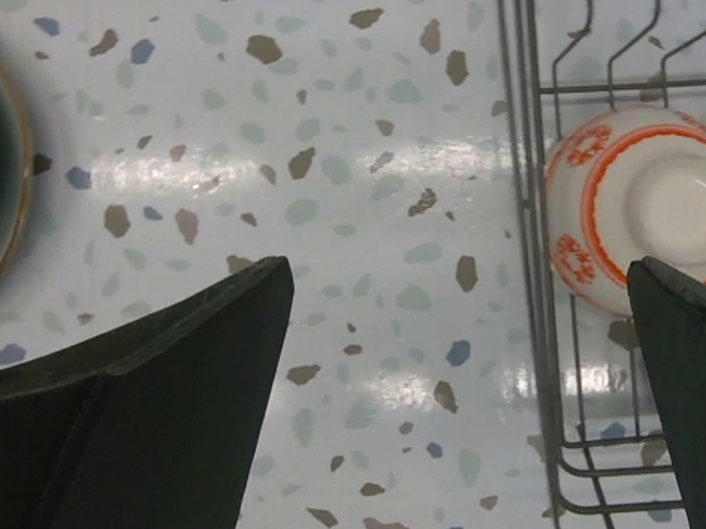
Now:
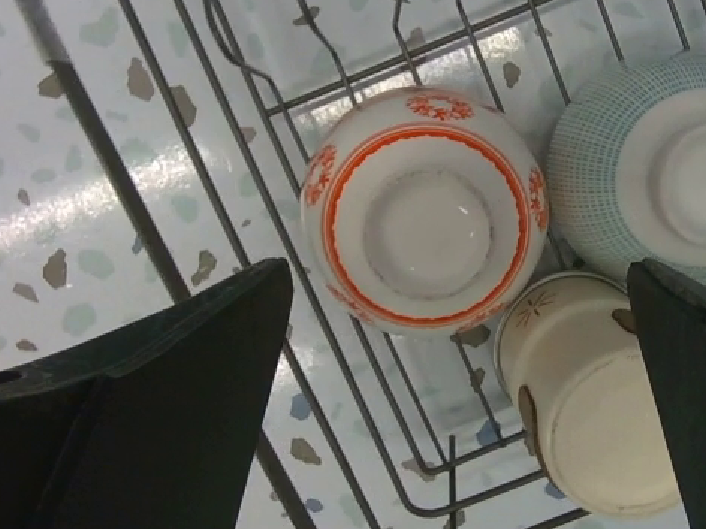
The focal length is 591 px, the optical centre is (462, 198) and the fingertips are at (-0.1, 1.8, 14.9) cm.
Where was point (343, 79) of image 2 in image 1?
[609, 85]
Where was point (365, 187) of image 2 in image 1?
[636, 161]
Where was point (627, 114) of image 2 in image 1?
out of view
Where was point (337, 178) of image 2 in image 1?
[612, 148]
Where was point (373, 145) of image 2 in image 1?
[650, 132]
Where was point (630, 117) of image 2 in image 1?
out of view
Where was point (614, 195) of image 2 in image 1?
out of view
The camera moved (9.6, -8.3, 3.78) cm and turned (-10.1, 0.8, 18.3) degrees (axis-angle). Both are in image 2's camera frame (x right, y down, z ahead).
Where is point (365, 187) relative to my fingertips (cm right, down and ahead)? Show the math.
Same point in image 1: (636, 161)
Lens distortion: small
With the camera's turn undone = (636, 161) rotated by (10.1, -0.8, -18.3) degrees = (595, 2)
Disparity in x = 595 - 365 = 230 px
Pixels from centre = 595 - 462 = 133 px
Depth = (focal length * move right - pixels from centre * move ahead) / disparity = (591 * 9.6 - 133 * 3.78) / 230 = (5673.6 - 502.74) / 230 = 5170.86 / 230 = 22.5 cm
Right of the camera = (x - centre x) * depth / focal length = (365 - 462) * 22.5 / 591 = -3.7 cm
Down from the camera = (y - centre y) * depth / focal length = (187 - 198) * 22.5 / 591 = -0.4 cm
Offset = (right, down, depth) - fingertips = (-3.7, -0.4, 22.5) - (-0.1, 1.8, 14.9) = (-3.6, -2.2, 7.6) cm
Between the fingers? no
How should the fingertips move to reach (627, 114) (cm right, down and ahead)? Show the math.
Same point in image 1: out of view, so can't triangulate
Estimated depth ≈ 23.5 cm
Right of the camera = (x - centre x) * depth / focal length = (627 - 462) * 23.5 / 591 = 6.6 cm
Down from the camera = (y - centre y) * depth / focal length = (114 - 198) * 23.5 / 591 = -3.3 cm
Offset = (right, down, depth) - fingertips = (6.6, -3.3, 23.5) - (-0.1, 1.8, 14.9) = (6.7, -5.1, 8.6) cm
Between the fingers? no
